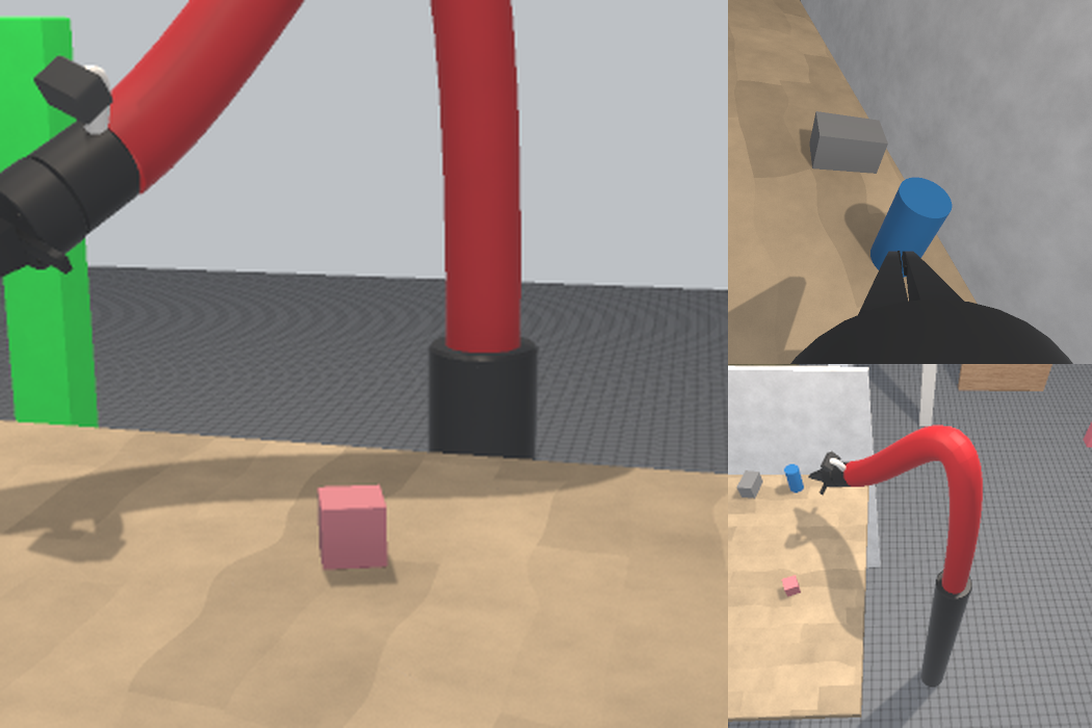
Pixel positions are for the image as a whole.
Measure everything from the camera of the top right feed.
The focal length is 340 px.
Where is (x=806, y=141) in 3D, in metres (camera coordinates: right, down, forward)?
(-0.112, -0.043, 0.358)

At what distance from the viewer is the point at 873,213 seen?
315mm

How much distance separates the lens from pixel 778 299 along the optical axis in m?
0.225

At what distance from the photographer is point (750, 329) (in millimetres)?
205

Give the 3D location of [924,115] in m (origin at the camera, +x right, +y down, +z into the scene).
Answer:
(0.023, -0.104, 0.526)

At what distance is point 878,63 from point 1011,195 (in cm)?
39.6

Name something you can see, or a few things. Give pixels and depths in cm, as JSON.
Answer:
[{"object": "cylinder", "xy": [911, 220], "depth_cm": 23.0}, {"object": "block", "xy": [847, 143], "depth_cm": 32.1}]

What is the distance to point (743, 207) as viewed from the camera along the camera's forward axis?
0.268 m

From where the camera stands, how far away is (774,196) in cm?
28.7

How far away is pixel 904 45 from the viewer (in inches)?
22.33

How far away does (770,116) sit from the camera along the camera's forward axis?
0.368m

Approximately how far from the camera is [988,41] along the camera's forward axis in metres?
0.410

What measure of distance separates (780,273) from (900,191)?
10.4 centimetres
